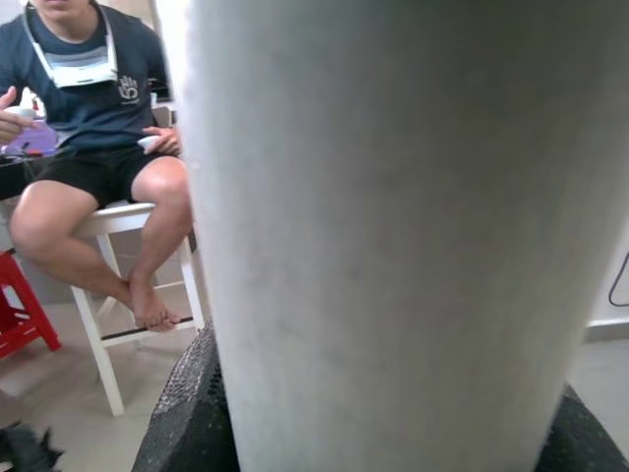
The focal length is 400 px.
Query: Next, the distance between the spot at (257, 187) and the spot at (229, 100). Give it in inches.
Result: 0.4 inches
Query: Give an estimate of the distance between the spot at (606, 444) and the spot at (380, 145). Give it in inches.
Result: 2.4 inches
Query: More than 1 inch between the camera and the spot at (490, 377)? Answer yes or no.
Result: Yes
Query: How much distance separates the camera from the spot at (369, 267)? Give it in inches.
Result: 1.9 inches
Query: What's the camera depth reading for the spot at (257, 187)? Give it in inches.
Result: 1.9 inches
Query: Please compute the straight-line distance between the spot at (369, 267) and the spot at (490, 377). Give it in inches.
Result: 0.9 inches
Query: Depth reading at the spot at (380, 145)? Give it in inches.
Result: 1.7 inches
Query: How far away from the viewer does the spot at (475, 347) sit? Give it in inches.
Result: 2.0 inches
